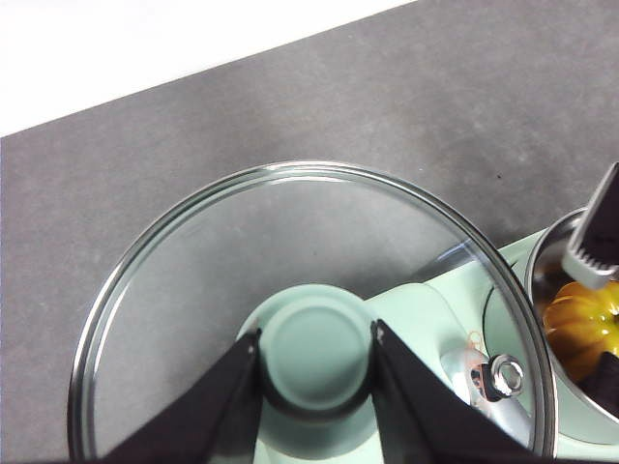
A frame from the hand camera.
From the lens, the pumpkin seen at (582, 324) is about 303 mm away.
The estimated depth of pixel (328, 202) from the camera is 486 mm.
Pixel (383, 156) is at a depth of 503 mm.
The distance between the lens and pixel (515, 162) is 497 mm.
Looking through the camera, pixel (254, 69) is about 564 mm away.
